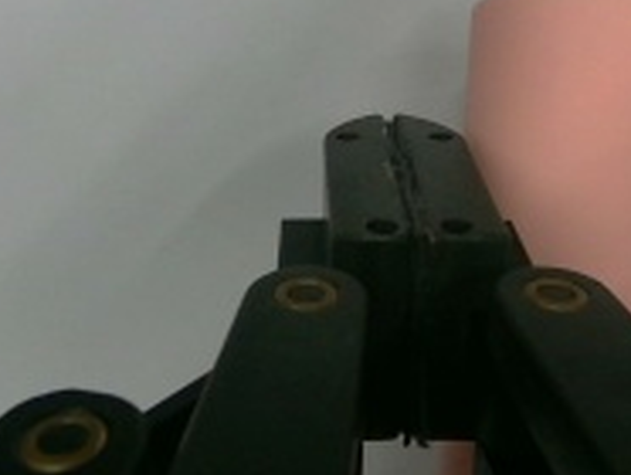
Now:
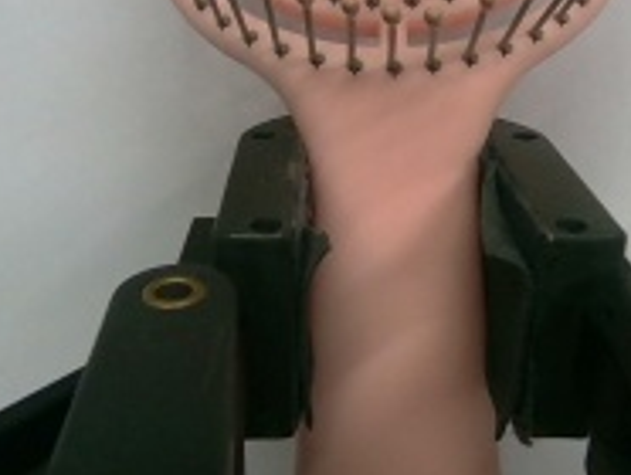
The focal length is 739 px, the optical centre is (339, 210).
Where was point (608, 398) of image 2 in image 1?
on the gripper
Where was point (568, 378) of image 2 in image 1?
on the gripper
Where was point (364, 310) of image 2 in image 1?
out of view
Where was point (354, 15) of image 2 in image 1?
out of view
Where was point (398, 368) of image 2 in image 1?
out of view
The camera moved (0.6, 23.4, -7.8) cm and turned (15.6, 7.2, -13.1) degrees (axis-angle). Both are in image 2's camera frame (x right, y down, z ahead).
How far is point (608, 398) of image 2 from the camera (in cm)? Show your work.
Same point in image 1: it moves with the camera, so can't triangulate
Depth by eye ~ 7.9 cm
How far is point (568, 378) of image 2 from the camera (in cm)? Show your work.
Same point in image 1: it moves with the camera, so can't triangulate
Depth by eye ~ 8.2 cm
